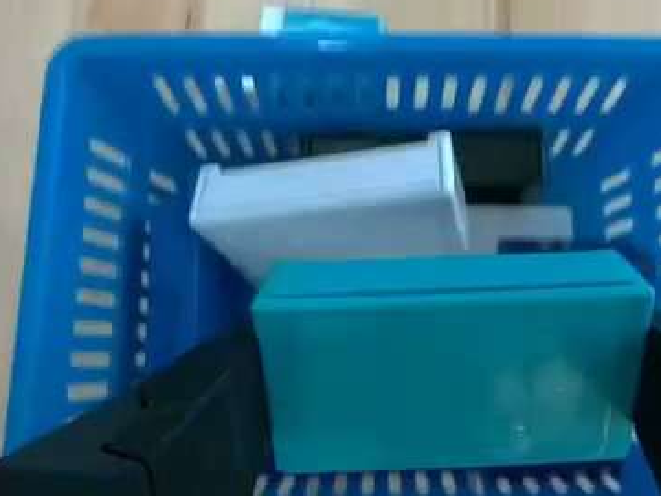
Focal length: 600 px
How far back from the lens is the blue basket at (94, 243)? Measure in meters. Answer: about 0.141 m
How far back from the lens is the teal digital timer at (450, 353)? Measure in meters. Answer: about 0.093 m
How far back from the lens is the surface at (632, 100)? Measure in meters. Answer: about 0.135 m
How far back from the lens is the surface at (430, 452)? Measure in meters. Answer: about 0.102 m
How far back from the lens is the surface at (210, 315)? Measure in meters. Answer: about 0.158 m
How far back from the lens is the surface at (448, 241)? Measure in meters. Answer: about 0.139 m
